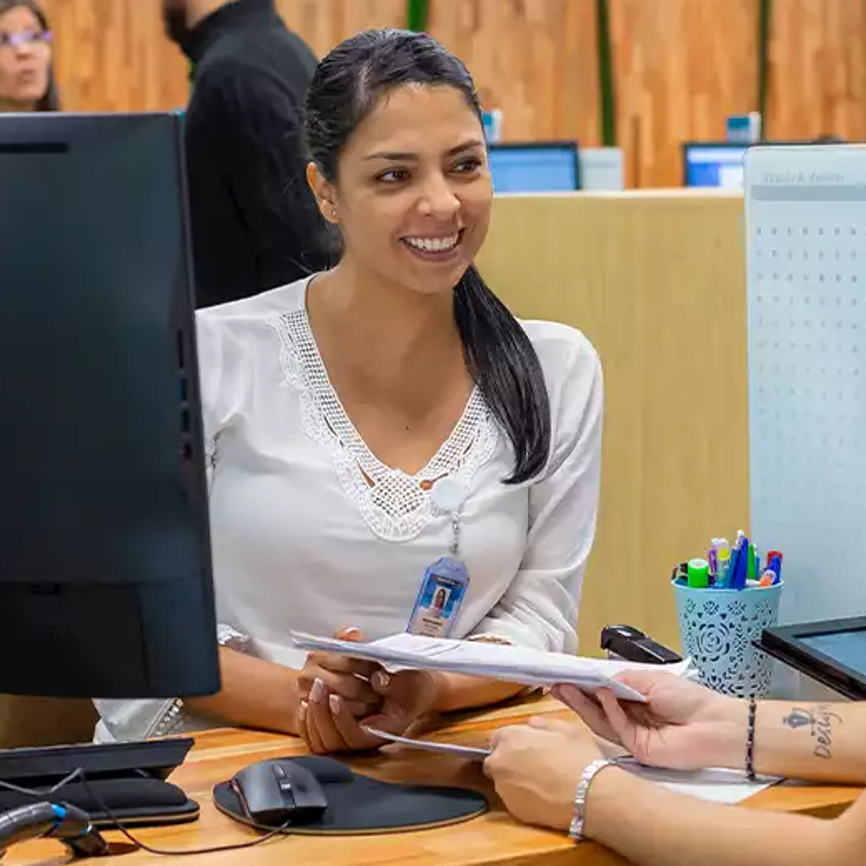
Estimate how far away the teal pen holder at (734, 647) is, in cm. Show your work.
Endpoints: (727, 588), (728, 695)
Actual size ≈ 10.2 cm
Apparent size = √((728 - 727)² + (695 - 588)²) = 107 px
Focal length ≈ 2200 px
Distance = focal length × actual size / apparent size = 2200 × 10.2 / 107 = 209.7 cm
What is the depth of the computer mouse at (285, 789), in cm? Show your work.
Endpoints: (233, 793), (325, 793)
Actual size ≈ 7.0 cm
Apparent size = 325 - 233 = 92 px
Distance = focal length × actual size / apparent size = 2200 × 7.0 / 92 = 167.4 cm
